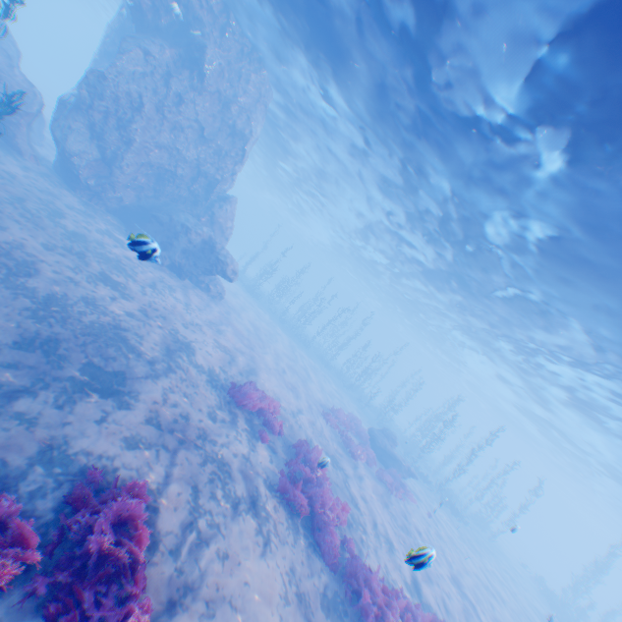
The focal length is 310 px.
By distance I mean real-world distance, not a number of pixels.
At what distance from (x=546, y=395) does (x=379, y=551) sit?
24.0 meters

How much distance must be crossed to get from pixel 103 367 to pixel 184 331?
512 cm

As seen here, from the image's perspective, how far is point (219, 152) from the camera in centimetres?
1968

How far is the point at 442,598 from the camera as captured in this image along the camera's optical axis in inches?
465

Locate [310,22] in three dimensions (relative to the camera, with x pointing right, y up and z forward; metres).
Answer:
(-0.05, 11.92, 12.96)

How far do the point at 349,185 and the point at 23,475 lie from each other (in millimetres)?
23642

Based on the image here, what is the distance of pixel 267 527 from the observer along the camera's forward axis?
295 inches

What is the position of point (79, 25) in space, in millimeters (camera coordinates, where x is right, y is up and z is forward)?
(-58570, 72090, 79083)

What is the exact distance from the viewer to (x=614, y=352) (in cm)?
1474

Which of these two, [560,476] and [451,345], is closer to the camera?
[451,345]

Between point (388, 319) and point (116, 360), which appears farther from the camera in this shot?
point (388, 319)

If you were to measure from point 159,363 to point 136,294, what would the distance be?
405cm

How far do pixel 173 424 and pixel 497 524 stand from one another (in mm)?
56148

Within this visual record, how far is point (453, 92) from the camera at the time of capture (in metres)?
10.3

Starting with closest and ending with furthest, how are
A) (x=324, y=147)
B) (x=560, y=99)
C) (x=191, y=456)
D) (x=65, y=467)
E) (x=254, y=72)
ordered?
(x=65, y=467)
(x=191, y=456)
(x=560, y=99)
(x=254, y=72)
(x=324, y=147)

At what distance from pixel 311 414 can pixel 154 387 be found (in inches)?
414

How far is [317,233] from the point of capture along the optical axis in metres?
50.6

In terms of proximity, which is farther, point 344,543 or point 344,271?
point 344,271

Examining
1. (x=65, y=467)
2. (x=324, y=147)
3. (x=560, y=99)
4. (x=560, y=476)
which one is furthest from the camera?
(x=560, y=476)

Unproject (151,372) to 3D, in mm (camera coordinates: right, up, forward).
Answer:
(-4521, -1759, 8905)

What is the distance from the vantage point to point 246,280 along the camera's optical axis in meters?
41.6

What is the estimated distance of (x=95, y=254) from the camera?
1227cm

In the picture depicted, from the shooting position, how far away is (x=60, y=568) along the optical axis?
410 cm
